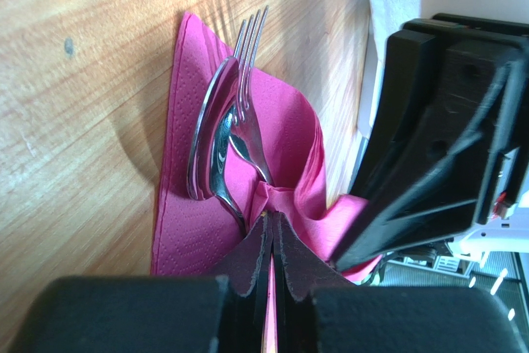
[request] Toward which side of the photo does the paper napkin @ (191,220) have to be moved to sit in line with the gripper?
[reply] right
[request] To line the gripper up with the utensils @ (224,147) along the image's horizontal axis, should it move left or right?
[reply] left
